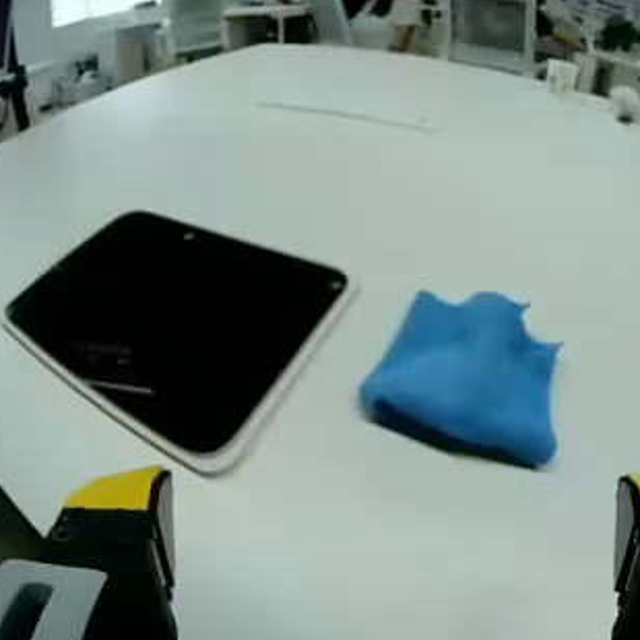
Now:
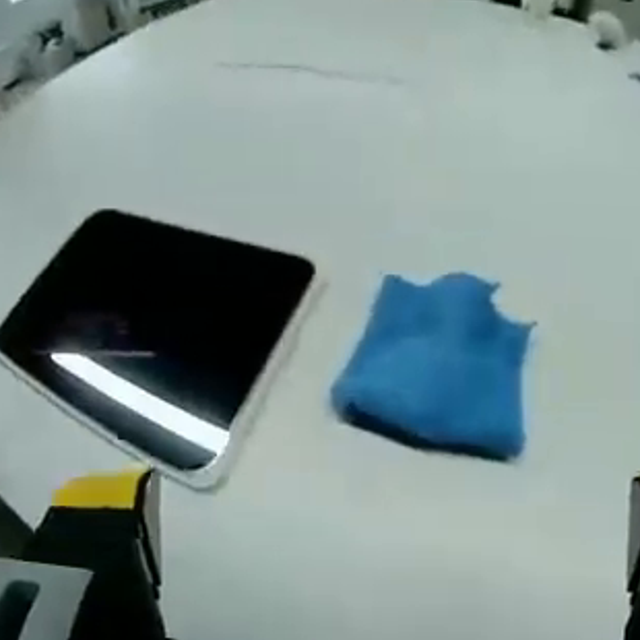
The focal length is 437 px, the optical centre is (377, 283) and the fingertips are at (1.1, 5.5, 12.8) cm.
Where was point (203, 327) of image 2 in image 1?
[229, 322]
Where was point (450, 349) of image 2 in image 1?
[481, 359]
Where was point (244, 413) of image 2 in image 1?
[265, 405]
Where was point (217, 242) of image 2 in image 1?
[250, 248]
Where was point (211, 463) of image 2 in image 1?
[225, 448]
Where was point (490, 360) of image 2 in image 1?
[519, 372]
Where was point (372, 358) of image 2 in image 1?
[402, 362]
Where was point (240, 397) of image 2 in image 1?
[262, 389]
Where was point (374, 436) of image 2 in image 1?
[400, 437]
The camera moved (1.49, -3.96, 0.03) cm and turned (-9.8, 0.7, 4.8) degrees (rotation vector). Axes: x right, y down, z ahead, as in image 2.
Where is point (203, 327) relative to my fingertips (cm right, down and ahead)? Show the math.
In image 1: (229, 322)
Lens distortion: small
With the camera's turn undone = (229, 322) rotated by (9.8, -0.7, -4.8) degrees = (224, 260)
Disparity in y = 260 - 327 = -67 px
Pixels from centre = 260 - 283 = -23 px
Depth = (focal length * move down - pixels from centre * move ahead) / disparity = (437 * (-3.96) - (-23) * 0.03) / (-67) = (-1730.52 - (-0.69)) / (-67) = -1729.83 / (-67) = 25.8 cm
Right of the camera: about -11.0 cm
Down from the camera: about 2.8 cm
Offset = (right, down, depth) - fingertips = (-11.0, 2.8, 25.8) - (1.1, 5.5, 12.8) = (-12.1, -2.7, 13.0) cm
If I closed now, would that point be between the fingertips? no
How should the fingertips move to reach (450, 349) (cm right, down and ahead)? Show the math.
In image 1: (481, 359)
Lens distortion: small
With the camera's turn undone = (481, 359) rotated by (9.8, -0.7, -4.8) degrees = (477, 275)
Disparity in y = 275 - 349 = -74 px
Pixels from centre = 275 - 283 = -8 px
Depth = (focal length * move down - pixels from centre * move ahead) / disparity = (437 * (-3.96) - (-8) * 0.03) / (-74) = (-1730.52 - (-0.24)) / (-74) = -1730.28 / (-74) = 23.4 cm
Right of the camera = (x - centre x) * depth / focal length = (450 - 377) * 23.4 / 437 = 3.9 cm
Down from the camera = (y - centre y) * depth / focal length = (349 - 283) * 23.4 / 437 = 3.5 cm
Offset = (right, down, depth) - fingertips = (3.9, 3.5, 23.4) - (1.1, 5.5, 12.8) = (2.8, -2.0, 10.6) cm
If I closed now, would that point be between the fingertips? no
